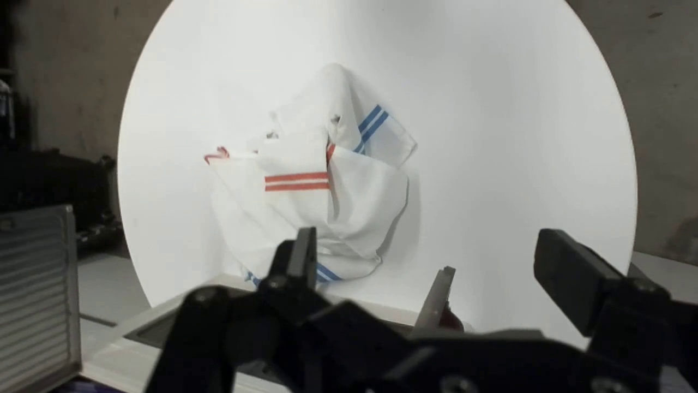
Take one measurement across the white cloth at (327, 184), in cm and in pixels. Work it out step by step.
Actual size ≈ 33.3 cm
Opposite edges: (234, 255), (402, 129)
Size in pixels = √((402 - 234)² + (255 - 129)²) = 210 px
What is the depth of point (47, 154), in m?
1.89
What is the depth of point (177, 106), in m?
0.76
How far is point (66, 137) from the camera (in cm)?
199.1
